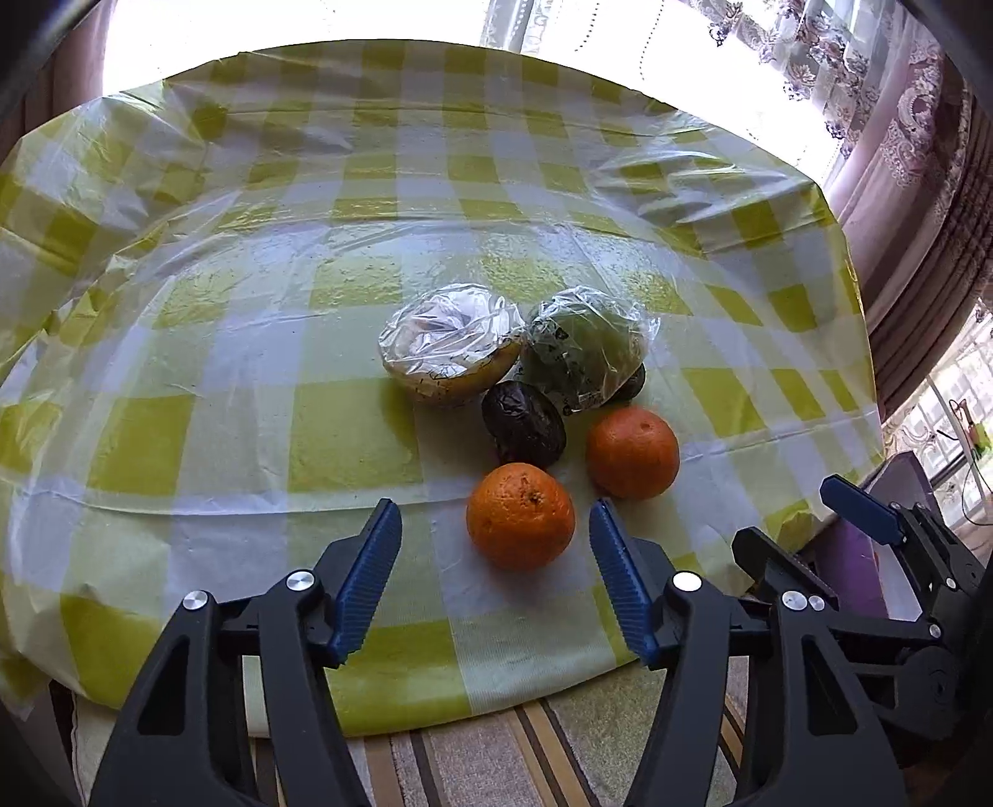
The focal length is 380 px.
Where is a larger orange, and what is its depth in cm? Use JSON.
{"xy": [519, 514], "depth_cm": 11.8}
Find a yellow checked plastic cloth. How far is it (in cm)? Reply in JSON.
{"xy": [215, 236], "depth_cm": 22.5}
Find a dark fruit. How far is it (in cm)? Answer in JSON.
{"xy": [525, 424], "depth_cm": 14.1}
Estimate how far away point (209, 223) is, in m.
0.24
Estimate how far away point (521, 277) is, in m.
0.25
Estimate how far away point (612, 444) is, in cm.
14.6
